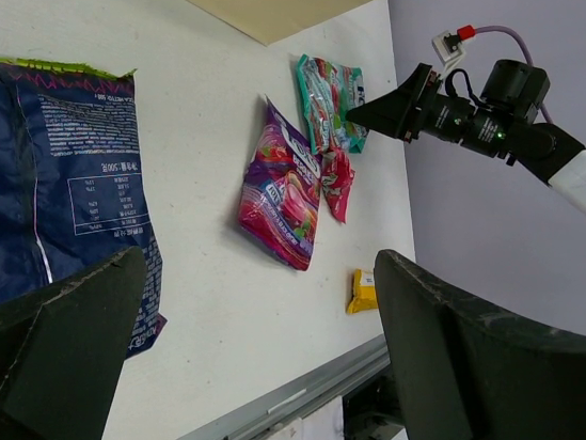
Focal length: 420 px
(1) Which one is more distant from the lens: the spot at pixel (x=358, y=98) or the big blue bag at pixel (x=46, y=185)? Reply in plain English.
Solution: The more distant is the spot at pixel (x=358, y=98).
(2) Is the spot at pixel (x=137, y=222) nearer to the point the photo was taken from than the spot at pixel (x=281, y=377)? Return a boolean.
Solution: true
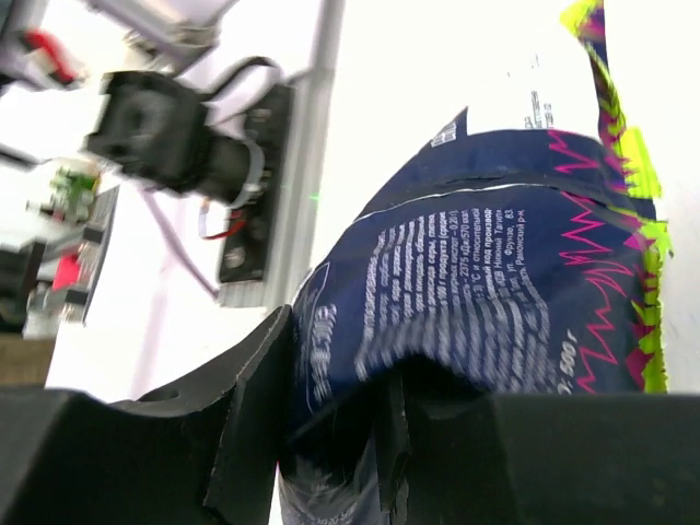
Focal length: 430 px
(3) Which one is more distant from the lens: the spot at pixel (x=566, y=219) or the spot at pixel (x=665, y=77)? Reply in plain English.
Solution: The more distant is the spot at pixel (x=665, y=77).
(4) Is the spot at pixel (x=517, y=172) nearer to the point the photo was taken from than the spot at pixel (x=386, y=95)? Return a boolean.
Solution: true
